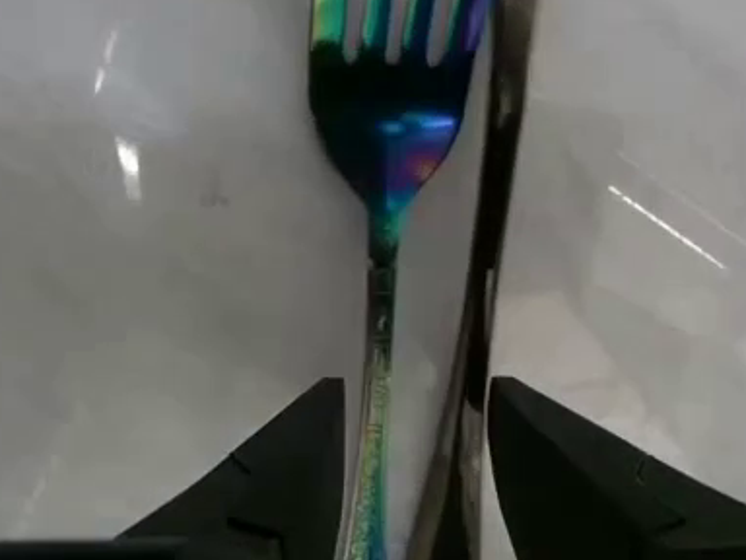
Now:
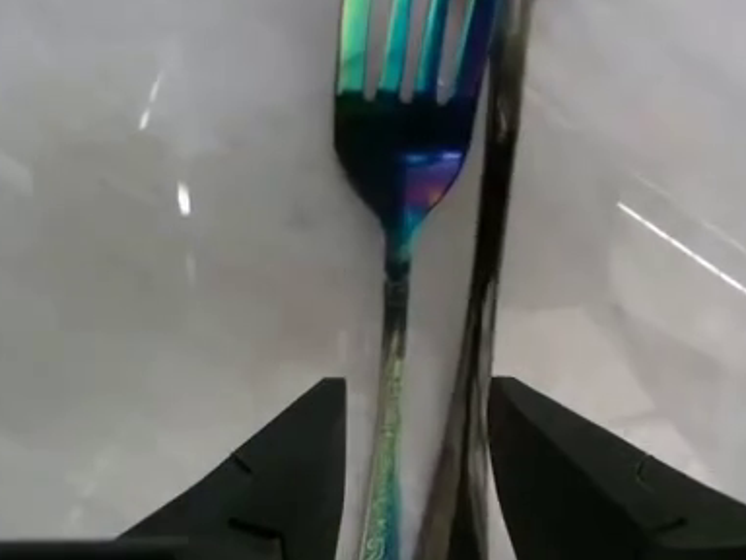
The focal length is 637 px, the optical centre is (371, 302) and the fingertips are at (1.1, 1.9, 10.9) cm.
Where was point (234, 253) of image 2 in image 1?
[195, 239]
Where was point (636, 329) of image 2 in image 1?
[614, 307]
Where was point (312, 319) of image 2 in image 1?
[284, 312]
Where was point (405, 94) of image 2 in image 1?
[391, 53]
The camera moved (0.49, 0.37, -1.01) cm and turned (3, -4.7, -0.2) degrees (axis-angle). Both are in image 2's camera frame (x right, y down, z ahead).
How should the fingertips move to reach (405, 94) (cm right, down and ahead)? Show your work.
Match in image 1: (391, 53)
Lens distortion: small
Corrected for the turn = (391, 53) rotated by (-3, 4.7, 0.2) degrees = (443, 90)
Shift in x = 443 - 405 = 38 px
Pixels from centre = 443 - 371 = 72 px
Depth = (focal length · move right - pixels from centre · move ahead) / shift = (637 · 0.49 - 72 · (-1.01)) / 38 = (312.13 - (-72.72)) / 38 = 384.85 / 38 = 10.1 cm
Right of the camera = (x - centre x) · depth / focal length = (405 - 371) · 10.1 / 637 = 0.5 cm
Down from the camera = (y - centre y) · depth / focal length = (94 - 302) · 10.1 / 637 = -3.3 cm
Offset = (right, down, depth) - fingertips = (0.5, -3.3, 10.1) - (1.1, 1.9, 10.9) = (-0.6, -5.2, -0.8) cm
Would the fingertips close on that exact spot? no
